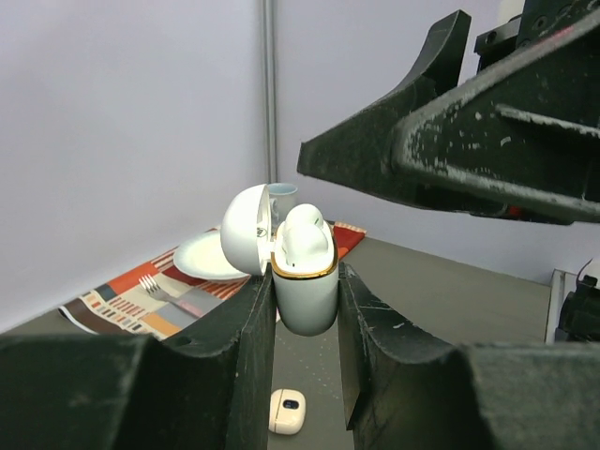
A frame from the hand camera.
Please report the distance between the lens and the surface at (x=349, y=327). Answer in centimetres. 10.1
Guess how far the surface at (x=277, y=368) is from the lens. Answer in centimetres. 50.6
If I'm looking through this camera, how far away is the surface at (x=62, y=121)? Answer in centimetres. 59.7
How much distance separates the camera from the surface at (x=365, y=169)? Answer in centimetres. 16.1
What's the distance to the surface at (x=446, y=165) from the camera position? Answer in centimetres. 9.4
